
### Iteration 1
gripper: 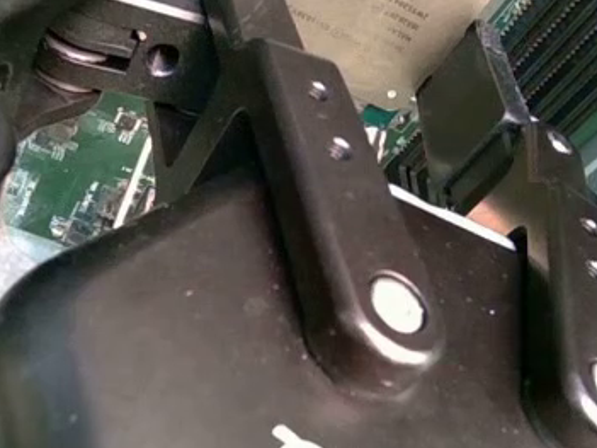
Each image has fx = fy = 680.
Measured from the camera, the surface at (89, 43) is 10 cm away.

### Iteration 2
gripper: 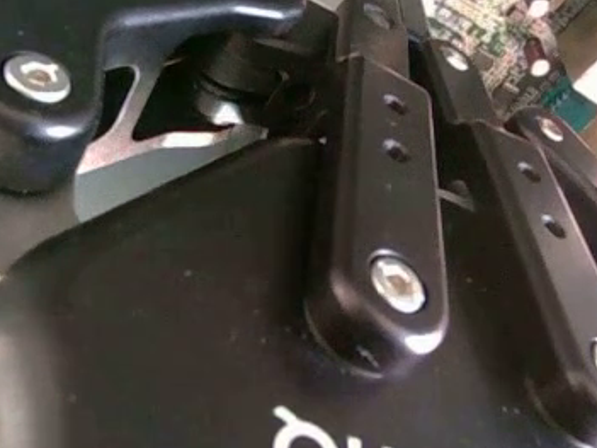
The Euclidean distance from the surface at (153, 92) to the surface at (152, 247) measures 4 cm.
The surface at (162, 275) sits 6 cm from the camera.
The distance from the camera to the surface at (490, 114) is 11 cm.
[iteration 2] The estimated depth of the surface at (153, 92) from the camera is 10 cm.
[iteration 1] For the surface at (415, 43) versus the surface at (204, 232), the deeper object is the surface at (415, 43).
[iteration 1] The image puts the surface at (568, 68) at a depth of 18 cm.
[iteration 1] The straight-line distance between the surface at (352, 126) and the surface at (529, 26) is 11 cm.
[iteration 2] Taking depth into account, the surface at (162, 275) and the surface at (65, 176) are 2 cm apart.
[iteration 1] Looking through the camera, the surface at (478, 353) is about 7 cm away.
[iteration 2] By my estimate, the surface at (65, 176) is 7 cm from the camera.
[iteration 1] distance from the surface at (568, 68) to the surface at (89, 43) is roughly 14 cm
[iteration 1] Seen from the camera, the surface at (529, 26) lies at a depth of 17 cm.
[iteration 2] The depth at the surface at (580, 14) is 21 cm.
